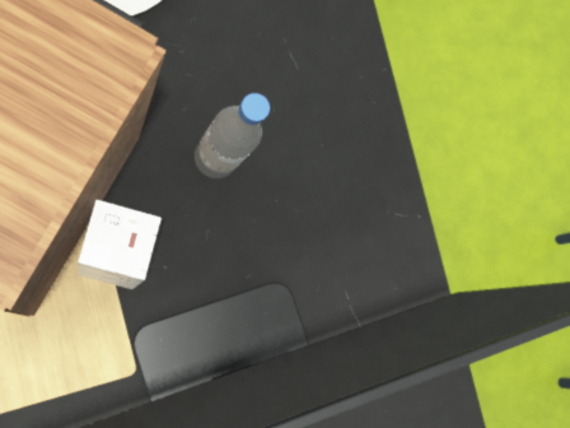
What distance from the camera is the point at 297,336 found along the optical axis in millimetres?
968

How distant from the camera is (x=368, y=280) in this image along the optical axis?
1017 mm

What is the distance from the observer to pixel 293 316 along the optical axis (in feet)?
3.19

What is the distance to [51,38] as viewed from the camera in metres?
0.63

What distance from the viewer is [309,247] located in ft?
3.29

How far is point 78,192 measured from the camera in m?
0.61

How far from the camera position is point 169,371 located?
3.006ft
